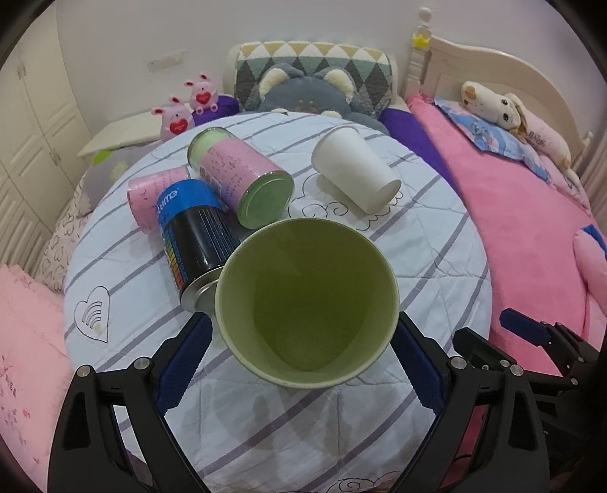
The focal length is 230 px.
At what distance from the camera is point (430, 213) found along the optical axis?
250 mm

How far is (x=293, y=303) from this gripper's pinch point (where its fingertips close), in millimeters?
40

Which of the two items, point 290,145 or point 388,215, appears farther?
point 290,145

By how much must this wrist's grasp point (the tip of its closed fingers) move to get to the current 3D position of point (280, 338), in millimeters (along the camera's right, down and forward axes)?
(-14, 35, 42)

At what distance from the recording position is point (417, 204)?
0.259 metres

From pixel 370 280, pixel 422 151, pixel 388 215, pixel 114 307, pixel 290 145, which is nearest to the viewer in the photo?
pixel 370 280

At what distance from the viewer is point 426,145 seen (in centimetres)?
60.8

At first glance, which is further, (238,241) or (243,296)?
(238,241)

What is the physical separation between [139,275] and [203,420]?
0.505ft

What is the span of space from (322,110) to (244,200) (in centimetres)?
70.5

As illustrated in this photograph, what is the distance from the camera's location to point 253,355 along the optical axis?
0.321ft

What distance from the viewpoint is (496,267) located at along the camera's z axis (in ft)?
1.266

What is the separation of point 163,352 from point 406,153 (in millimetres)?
387

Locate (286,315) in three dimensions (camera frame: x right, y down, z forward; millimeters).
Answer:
(-9, 52, 177)

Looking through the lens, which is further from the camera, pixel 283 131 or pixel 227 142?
pixel 283 131

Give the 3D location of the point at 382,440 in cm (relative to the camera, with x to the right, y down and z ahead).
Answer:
(6.4, 14.4, 12.4)

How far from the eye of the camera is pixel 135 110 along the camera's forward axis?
3.405ft

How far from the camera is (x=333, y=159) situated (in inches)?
9.11

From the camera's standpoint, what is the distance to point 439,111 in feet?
2.584

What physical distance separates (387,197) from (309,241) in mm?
151

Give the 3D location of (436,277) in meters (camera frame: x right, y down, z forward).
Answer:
(0.137, 0.029, 0.202)

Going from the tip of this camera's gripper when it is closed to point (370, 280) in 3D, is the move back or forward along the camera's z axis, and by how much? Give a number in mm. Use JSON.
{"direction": "back", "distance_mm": 18}

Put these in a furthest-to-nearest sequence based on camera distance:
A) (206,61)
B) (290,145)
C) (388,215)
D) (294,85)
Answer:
1. (206,61)
2. (294,85)
3. (290,145)
4. (388,215)

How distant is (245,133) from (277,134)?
0.175ft

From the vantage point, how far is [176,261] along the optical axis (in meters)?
0.151

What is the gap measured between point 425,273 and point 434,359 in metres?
0.157

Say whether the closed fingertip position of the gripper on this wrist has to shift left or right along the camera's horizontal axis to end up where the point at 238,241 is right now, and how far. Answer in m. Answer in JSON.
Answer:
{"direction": "left", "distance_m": 0.047}
